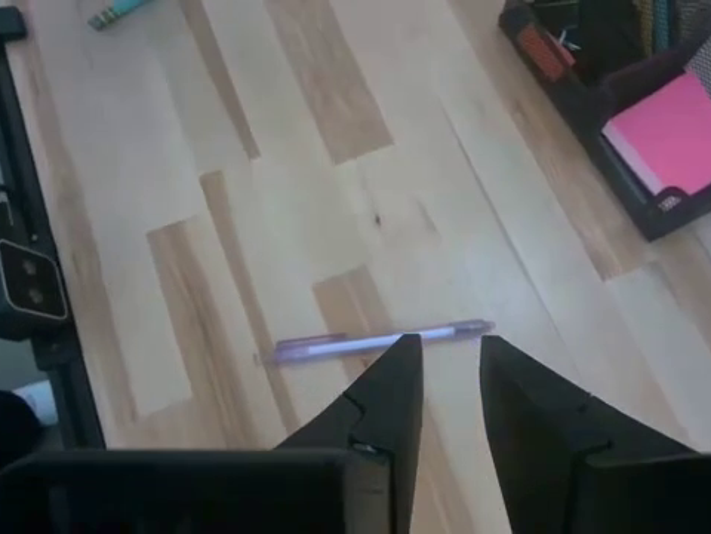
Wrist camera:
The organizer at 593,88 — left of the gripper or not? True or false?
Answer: false
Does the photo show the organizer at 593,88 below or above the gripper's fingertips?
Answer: above
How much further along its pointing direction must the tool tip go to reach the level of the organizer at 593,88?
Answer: approximately 24.0cm
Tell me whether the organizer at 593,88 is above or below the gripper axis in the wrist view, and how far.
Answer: up by 5.7cm
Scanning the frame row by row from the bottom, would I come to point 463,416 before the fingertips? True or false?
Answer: true
